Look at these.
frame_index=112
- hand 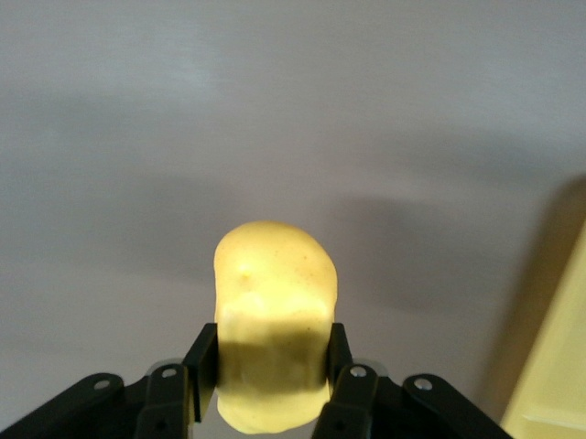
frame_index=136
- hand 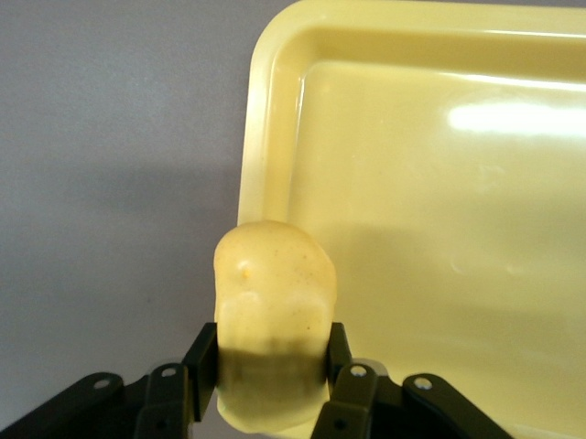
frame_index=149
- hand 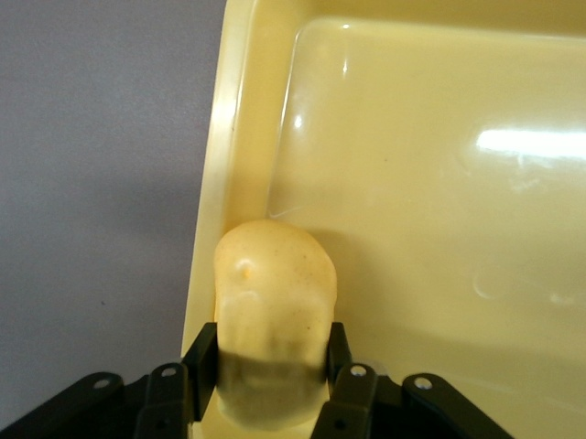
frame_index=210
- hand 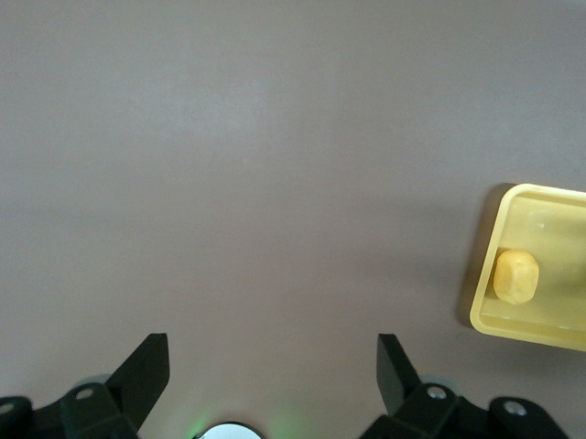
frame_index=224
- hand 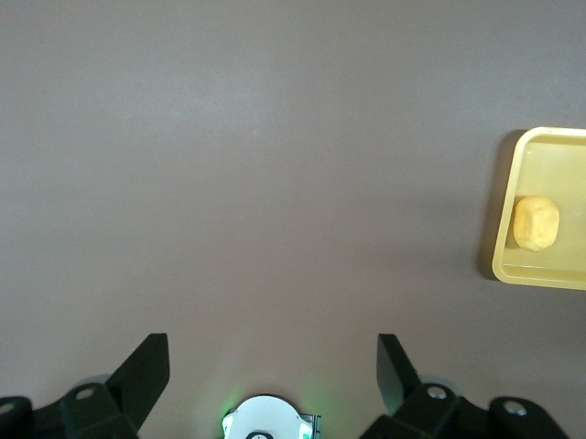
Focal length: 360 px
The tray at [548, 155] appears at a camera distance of 581 mm.
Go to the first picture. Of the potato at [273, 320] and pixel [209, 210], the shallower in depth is the potato at [273, 320].
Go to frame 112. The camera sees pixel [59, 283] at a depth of 332 mm.
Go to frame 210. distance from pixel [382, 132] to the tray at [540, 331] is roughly 441 mm
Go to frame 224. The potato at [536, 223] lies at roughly 560 mm from the camera.
